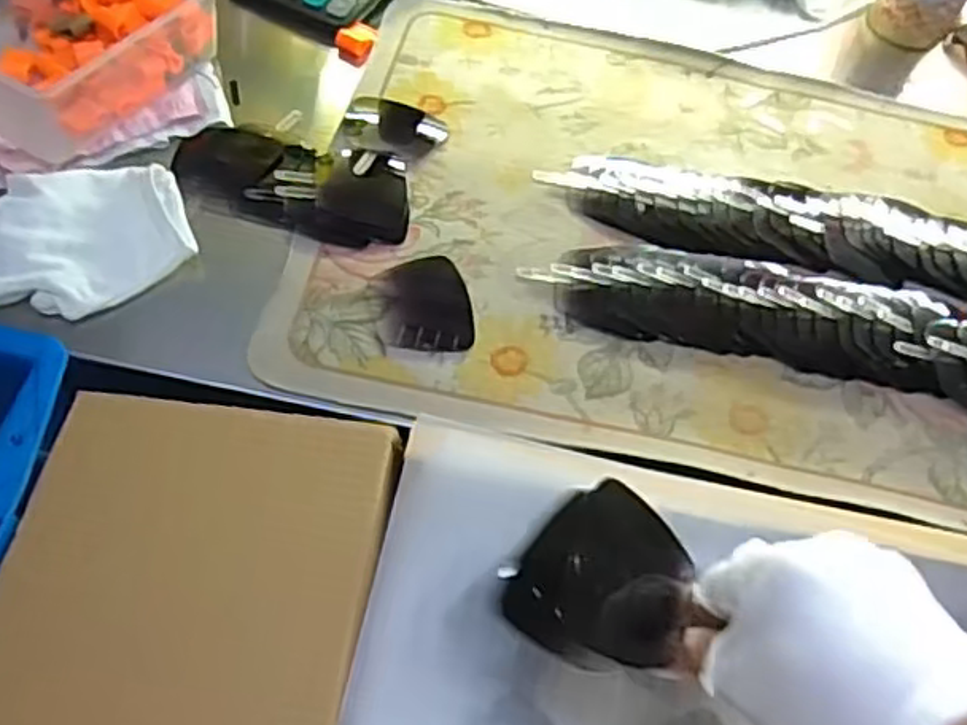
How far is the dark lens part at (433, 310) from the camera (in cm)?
54.8
